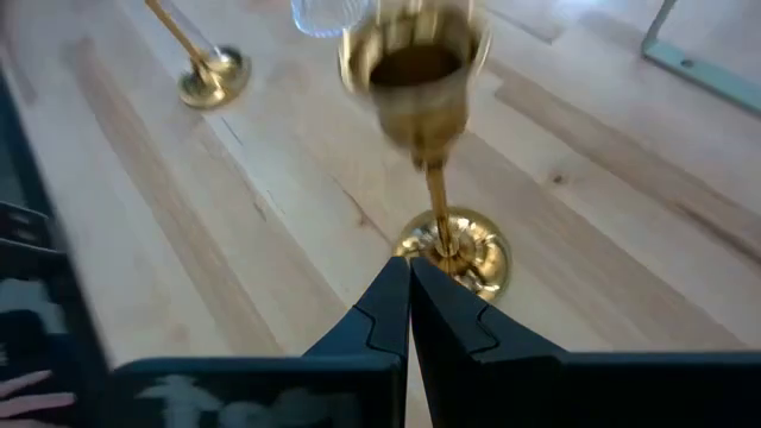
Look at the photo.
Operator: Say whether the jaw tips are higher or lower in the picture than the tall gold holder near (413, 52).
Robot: Lower
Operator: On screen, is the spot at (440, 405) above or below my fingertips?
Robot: Below
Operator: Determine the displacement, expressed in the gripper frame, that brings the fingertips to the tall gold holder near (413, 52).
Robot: Left 0 millimetres; up 59 millimetres; forward 25 millimetres
